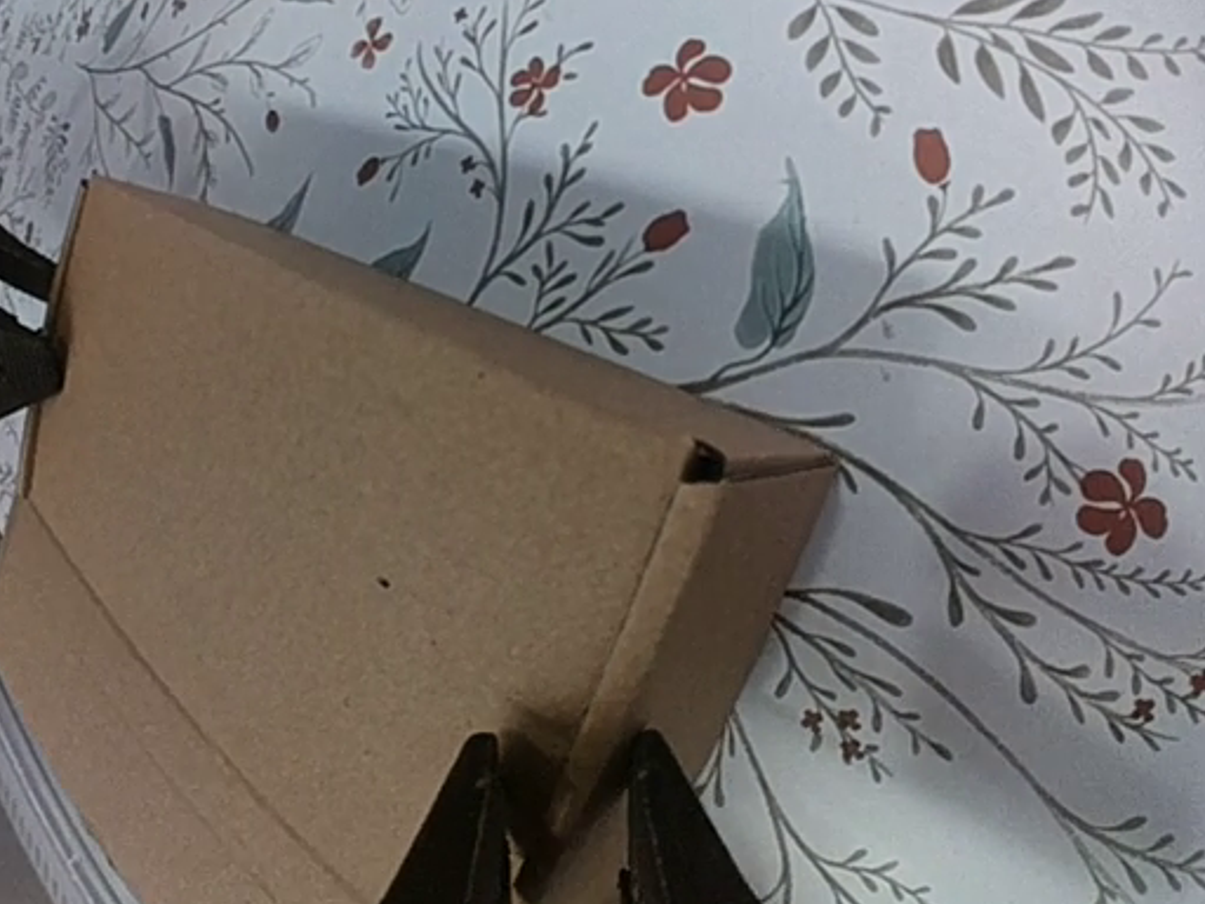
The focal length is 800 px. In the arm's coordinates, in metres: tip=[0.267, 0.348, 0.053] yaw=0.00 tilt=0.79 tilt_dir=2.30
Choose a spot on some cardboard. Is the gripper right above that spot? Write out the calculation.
Cardboard: pixel (344, 526)
Where the gripper would land: (563, 764)
Gap right in the picture: about -0.034 m
Gap up in the picture: about 0.030 m
Picture right, in the arm's axes = (cos(yaw), sin(yaw)) = (cos(0.00), sin(0.00)) = (1.000, 0.000)
Picture up, in the arm's axes = (-sin(yaw), cos(yaw)) = (0.000, 1.000)
Move = gap right * picture right + gap up * picture up = -0.034 * (1.000, 0.000) + 0.030 * (0.000, 1.000) = (-0.034, 0.030) m
Target = tip + move = (0.267, 0.348) + (-0.034, 0.030) = (0.233, 0.378) m
Length of the move = sqrt((-0.034)^2 + 0.030^2) = 0.045 m
Lined up (within 0.02 m)? 0.045 >= 0.02, so no
